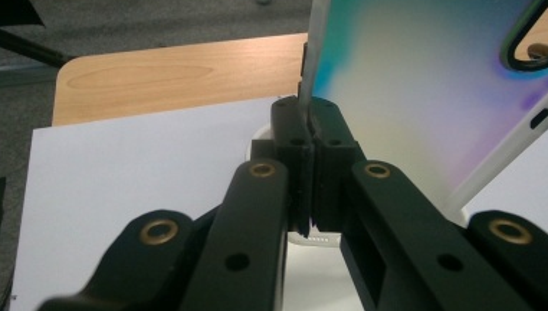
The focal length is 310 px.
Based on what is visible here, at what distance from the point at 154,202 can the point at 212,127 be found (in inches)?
2.99

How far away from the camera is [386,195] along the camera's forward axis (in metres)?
0.068

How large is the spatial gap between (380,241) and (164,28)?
1.321m

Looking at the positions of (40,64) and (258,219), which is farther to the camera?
(40,64)

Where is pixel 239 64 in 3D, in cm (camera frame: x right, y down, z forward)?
(-3.5, -9.5, 32.2)

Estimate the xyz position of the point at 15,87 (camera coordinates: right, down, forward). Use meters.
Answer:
(-0.880, -0.233, 1.062)

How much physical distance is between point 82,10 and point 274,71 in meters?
1.244

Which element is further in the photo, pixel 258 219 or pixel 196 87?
pixel 196 87

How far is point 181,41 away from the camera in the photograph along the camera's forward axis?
117.5cm

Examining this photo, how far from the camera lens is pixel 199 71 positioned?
314 millimetres

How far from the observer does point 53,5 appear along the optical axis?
3.944ft

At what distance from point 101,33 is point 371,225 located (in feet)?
4.457

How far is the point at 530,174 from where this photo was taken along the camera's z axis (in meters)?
0.265

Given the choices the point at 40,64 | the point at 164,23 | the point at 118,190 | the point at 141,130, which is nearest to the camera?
the point at 118,190

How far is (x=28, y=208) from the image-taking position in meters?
0.220

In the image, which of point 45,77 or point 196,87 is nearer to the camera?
point 196,87

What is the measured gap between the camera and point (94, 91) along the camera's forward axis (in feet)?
0.967

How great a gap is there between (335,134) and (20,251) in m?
0.229

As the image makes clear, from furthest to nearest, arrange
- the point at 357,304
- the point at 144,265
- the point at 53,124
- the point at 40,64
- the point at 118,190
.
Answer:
the point at 40,64
the point at 53,124
the point at 118,190
the point at 357,304
the point at 144,265

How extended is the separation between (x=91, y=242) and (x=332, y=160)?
195 millimetres

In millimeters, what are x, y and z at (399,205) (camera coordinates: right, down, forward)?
(26, 10, 65)

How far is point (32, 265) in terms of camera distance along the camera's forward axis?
0.203m

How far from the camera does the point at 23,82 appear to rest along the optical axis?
1.076 meters
